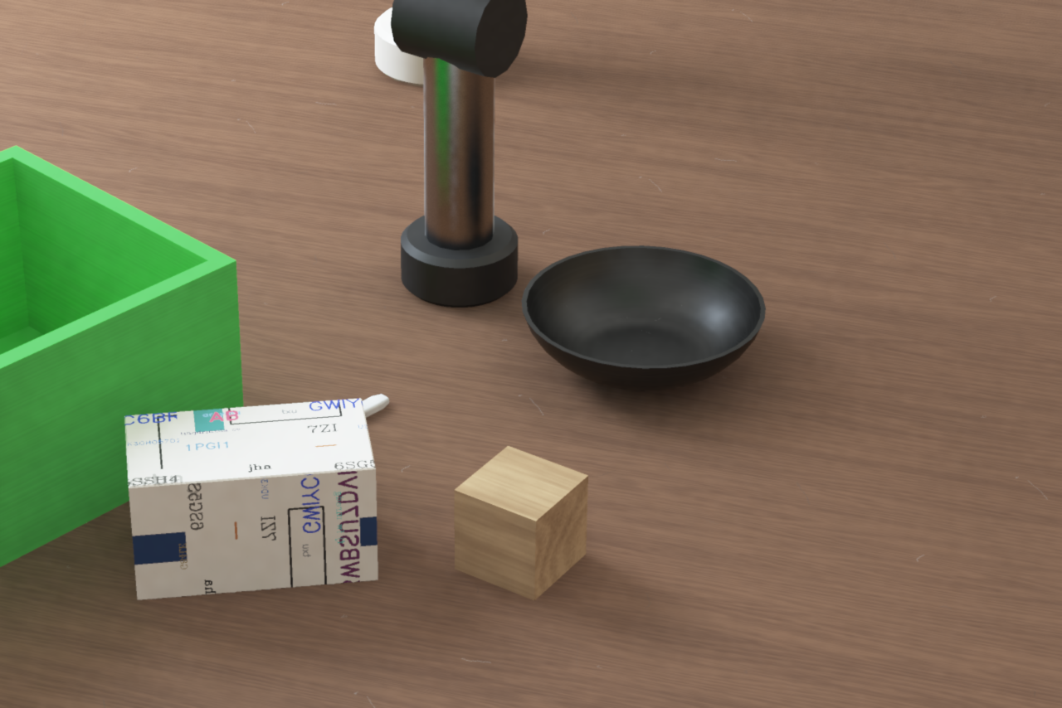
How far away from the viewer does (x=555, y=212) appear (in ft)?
5.859

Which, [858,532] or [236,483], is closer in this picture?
[236,483]

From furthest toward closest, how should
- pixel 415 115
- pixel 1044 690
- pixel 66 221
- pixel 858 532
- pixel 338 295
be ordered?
pixel 415 115 > pixel 338 295 > pixel 66 221 > pixel 858 532 > pixel 1044 690

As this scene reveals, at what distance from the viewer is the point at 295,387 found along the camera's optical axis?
1592 millimetres

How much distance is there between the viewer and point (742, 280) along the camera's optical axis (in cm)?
163.4

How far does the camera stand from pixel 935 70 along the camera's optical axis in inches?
78.20

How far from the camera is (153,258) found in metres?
1.517

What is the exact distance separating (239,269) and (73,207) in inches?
7.08

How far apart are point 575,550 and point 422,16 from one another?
1.164 ft

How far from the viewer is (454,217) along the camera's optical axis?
1.655 meters

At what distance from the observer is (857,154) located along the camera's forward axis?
1.865 m

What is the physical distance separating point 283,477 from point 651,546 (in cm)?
21.3

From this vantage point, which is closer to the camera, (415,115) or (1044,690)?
(1044,690)

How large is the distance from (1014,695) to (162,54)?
0.918 m

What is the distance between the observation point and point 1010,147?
187.9 centimetres

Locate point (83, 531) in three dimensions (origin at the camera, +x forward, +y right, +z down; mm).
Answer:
(1462, -246, 98)

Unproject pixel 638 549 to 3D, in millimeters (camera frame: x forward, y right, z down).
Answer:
(1455, 59, 107)
